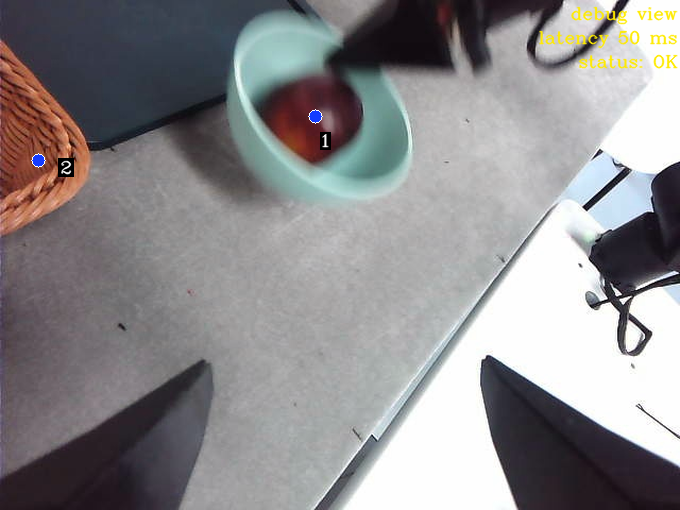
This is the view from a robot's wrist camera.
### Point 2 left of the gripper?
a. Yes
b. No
a

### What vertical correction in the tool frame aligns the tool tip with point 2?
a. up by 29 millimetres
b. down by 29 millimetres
a

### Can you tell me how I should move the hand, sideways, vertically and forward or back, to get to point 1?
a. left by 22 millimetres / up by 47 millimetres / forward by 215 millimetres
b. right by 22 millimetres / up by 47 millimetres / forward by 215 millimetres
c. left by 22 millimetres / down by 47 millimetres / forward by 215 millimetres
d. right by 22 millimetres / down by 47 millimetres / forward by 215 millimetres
a

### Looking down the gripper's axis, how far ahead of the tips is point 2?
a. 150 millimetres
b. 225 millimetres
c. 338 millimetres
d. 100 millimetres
a

